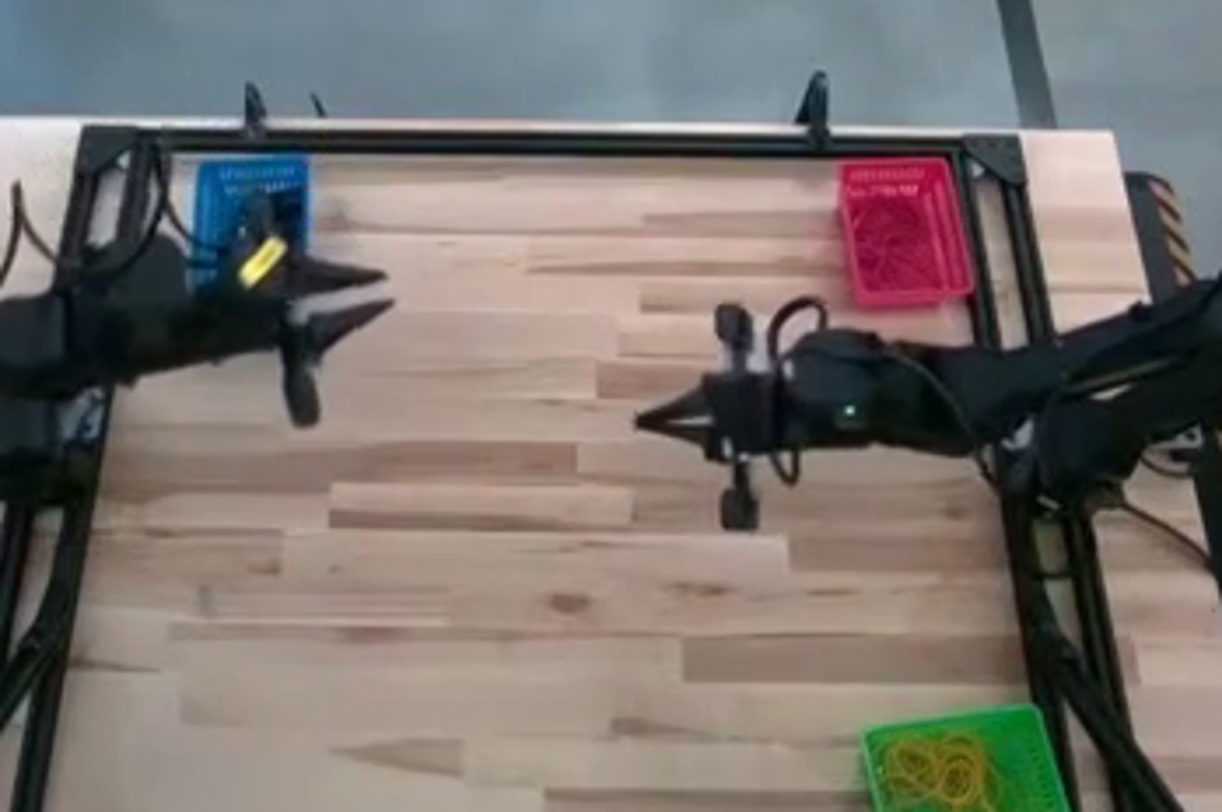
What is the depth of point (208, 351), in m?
0.83
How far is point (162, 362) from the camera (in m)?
0.82
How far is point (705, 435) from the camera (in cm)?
88.3
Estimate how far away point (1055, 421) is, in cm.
91.4
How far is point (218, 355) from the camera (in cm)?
83.6
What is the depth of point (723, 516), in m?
0.86
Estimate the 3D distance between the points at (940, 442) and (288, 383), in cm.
47.8
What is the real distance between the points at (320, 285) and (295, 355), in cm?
7.5
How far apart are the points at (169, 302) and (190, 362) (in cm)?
8.8
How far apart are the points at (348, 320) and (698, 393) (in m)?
0.28
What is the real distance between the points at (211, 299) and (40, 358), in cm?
12.5
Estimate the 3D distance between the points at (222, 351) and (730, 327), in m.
0.39
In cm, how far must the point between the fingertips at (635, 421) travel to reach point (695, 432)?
6.1
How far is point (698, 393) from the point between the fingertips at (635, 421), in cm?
6.9
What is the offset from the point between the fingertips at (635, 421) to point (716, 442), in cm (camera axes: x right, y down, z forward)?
6.0, 1.3, -4.6
